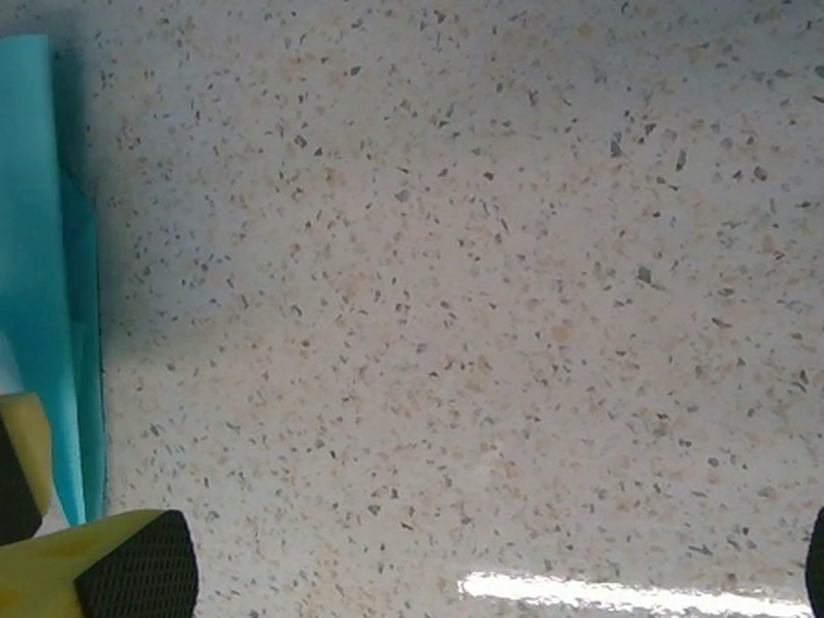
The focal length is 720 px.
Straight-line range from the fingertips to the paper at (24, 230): 24.9 centimetres.
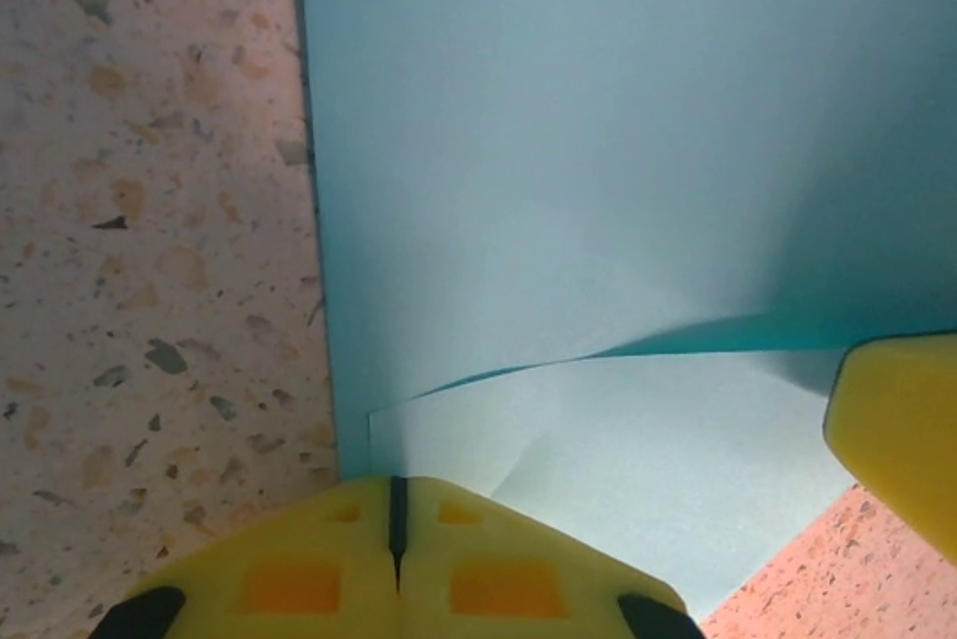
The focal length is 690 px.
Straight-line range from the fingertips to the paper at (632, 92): 6.4 centimetres.
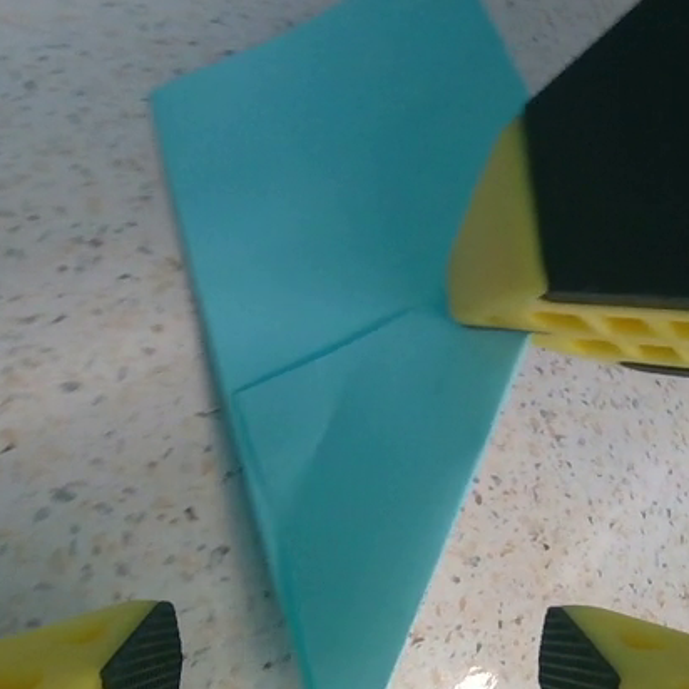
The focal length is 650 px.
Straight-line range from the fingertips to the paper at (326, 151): 14.8 centimetres.
